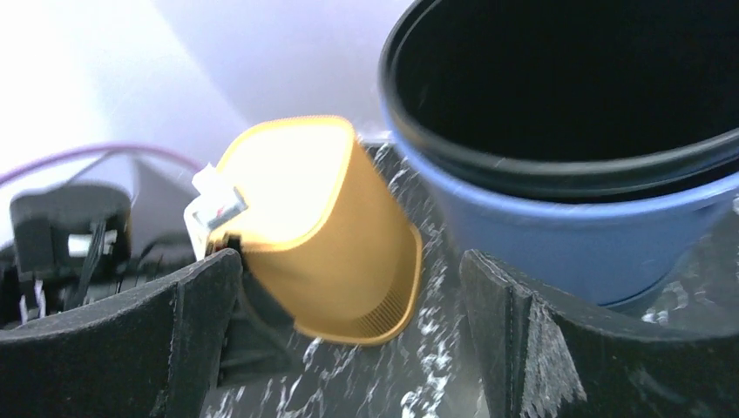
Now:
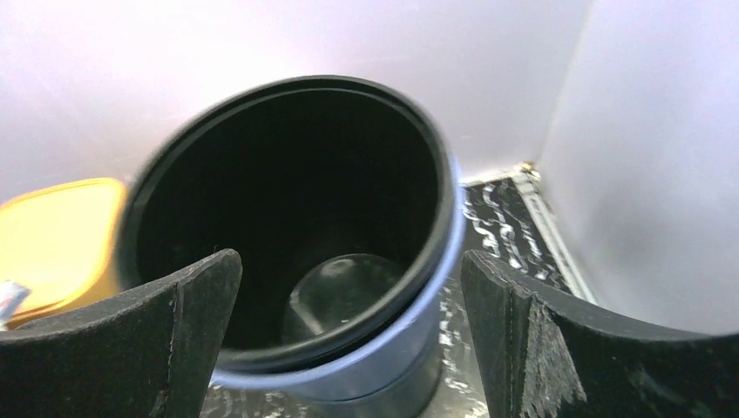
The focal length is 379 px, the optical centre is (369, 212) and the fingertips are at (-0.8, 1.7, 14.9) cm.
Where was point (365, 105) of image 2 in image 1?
out of view
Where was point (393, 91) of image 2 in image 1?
out of view
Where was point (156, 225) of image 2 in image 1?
[407, 71]
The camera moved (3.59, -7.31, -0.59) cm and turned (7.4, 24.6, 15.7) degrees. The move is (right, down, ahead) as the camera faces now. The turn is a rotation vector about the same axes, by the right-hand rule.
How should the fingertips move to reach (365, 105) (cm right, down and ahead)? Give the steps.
Same point in image 1: out of view, so can't triangulate
Depth ≈ 30.7 cm
Right of the camera = (x − centre x) × depth ÷ focal length = (365 − 369) × 30.7 ÷ 379 = -0.3 cm
Down from the camera = (y − centre y) × depth ÷ focal length = (105 − 212) × 30.7 ÷ 379 = -8.7 cm
From the fingertips = (right, down, depth) − fingertips = (-0.3, -8.7, 30.7) − (-0.8, 1.7, 14.9) = (0.5, -10.4, 15.8) cm
Is that point where the fingertips would close? no
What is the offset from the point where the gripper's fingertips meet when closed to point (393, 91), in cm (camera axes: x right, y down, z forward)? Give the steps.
Same point in image 1: out of view, so can't triangulate
Depth ≈ 29.2 cm
Right of the camera = (x − centre x) × depth ÷ focal length = (393 − 369) × 29.2 ÷ 379 = 1.8 cm
Down from the camera = (y − centre y) × depth ÷ focal length = (91 − 212) × 29.2 ÷ 379 = -9.3 cm
From the fingertips = (right, down, depth) − fingertips = (1.8, -9.3, 29.2) − (-0.8, 1.7, 14.9) = (2.6, -11.0, 14.3) cm
Is that point where the fingertips would close? no
